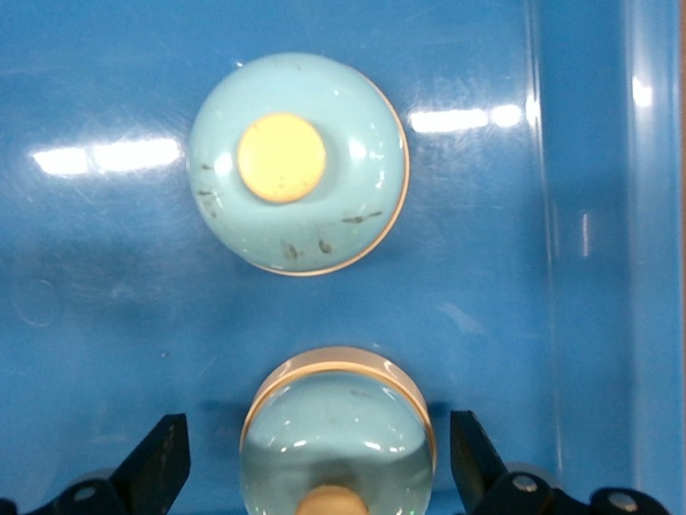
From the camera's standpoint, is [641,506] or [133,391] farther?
[133,391]

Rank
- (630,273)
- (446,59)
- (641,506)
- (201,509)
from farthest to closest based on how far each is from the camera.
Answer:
(201,509), (446,59), (630,273), (641,506)

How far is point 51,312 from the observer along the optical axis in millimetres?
152

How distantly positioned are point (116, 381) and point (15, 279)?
48mm

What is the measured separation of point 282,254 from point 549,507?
85 mm

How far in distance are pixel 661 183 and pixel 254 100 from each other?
0.343 feet

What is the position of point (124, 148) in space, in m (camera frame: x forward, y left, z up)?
(0.144, 0.070, 0.035)

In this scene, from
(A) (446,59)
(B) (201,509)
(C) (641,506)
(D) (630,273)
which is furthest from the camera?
(B) (201,509)

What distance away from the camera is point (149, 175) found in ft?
0.474

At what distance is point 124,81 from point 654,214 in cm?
15.9

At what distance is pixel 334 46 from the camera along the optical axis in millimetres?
138

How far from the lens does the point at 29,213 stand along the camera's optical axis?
147mm

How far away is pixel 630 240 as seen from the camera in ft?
0.378

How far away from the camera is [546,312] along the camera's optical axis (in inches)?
5.65

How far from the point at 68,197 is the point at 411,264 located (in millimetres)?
115

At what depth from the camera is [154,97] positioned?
141mm

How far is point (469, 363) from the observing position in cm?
15.0

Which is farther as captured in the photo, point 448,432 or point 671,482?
point 448,432

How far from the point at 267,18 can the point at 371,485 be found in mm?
140

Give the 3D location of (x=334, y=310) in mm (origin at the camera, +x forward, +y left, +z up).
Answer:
(149, 3, -18)

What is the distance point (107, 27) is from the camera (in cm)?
13.9

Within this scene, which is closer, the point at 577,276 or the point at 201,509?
the point at 577,276

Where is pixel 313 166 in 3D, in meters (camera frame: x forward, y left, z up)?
(0.100, 0.007, 0.020)
